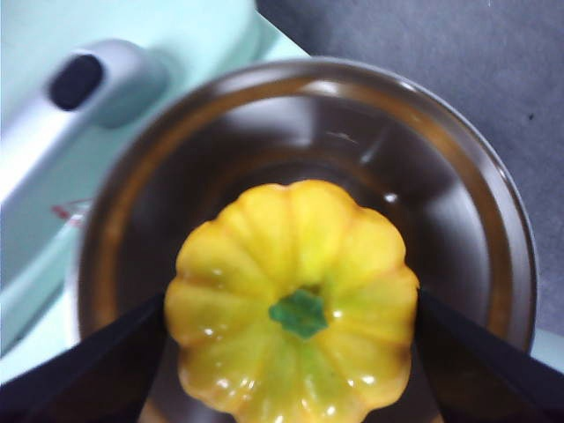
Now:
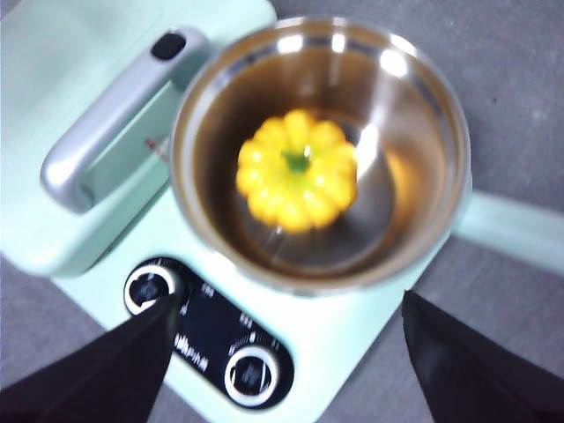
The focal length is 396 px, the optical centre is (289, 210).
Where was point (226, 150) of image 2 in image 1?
[175, 240]
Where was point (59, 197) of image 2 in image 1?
out of view
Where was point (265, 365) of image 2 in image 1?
out of view
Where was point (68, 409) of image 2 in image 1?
on the gripper
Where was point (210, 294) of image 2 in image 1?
hidden
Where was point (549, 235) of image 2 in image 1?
out of view
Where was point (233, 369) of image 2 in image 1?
out of view
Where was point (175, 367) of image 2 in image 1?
out of view
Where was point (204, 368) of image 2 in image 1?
out of view
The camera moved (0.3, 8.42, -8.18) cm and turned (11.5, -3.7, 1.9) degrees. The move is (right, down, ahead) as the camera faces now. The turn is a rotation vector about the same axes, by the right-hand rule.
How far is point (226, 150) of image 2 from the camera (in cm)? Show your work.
Match in image 1: (175, 240)
Lens distortion: small
Without the rotation = (175, 240) rotated by (-11.5, 3.7, -1.9) degrees = (201, 325)
Disparity in y = 325 - 150 = 175 px
Pixels from centre = 325 - 210 = 115 px
Depth = (focal length * move down - pixels from centre * move ahead) / disparity = (396 * 8.42 - 115 * (-8.18)) / 175 = (3334.32 - (-940.7)) / 175 = 4275.02 / 175 = 24.4 cm
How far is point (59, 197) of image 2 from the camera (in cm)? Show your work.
Match in image 1: out of view, so can't triangulate
Depth by eye ~ 23.5 cm
